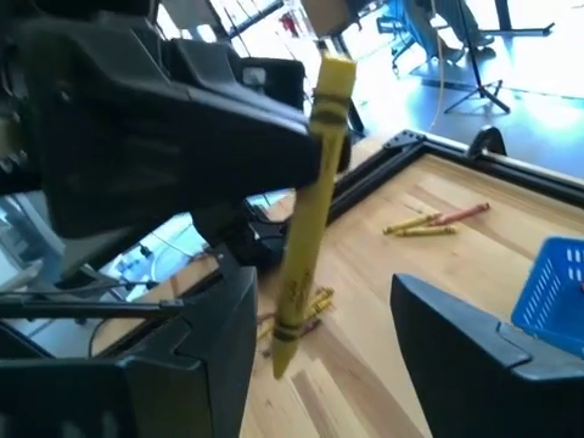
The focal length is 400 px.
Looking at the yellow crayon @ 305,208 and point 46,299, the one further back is point 46,299.
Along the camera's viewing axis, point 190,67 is 12.3 centimeters out.
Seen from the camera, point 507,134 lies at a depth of 207.4 centimeters.
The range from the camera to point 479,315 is 7.9 centimeters.
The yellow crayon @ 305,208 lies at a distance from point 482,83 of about 278.2 centimeters.
